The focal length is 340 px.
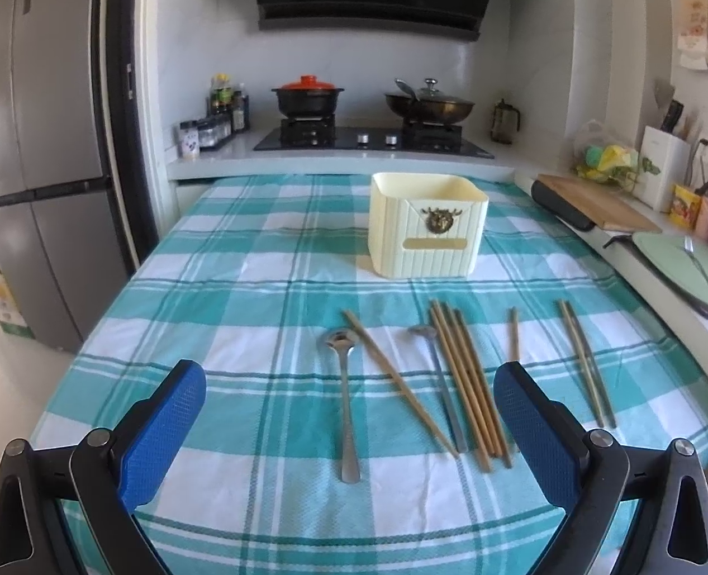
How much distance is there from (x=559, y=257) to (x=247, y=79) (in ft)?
4.339

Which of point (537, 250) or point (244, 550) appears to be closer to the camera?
point (244, 550)

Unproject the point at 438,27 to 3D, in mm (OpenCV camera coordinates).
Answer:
(341, -1014, 1044)

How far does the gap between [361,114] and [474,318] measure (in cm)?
119.4

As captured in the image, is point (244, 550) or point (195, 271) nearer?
point (244, 550)

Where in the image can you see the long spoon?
[345, 399]

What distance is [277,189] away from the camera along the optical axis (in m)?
0.820

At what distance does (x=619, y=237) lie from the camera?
51.7cm

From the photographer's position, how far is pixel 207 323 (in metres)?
0.408

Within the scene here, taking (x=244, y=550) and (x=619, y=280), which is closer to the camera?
(x=244, y=550)

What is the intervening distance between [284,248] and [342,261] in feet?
0.348

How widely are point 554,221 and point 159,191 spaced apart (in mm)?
1051

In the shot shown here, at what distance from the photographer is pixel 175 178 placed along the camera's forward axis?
87.5 centimetres

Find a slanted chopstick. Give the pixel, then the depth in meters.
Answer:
[401,382], 0.344 meters

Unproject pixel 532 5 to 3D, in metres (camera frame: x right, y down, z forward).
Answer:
(0.718, -1.091, 0.880)

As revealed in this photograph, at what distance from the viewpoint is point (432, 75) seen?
124.1 cm

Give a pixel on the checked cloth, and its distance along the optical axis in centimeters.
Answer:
(239, 287), 47.6 centimeters

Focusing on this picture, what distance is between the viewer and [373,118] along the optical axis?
134.6 cm

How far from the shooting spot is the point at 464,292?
1.588 feet

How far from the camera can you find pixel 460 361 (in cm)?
36.9

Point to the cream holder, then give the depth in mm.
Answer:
(429,231), 469 mm
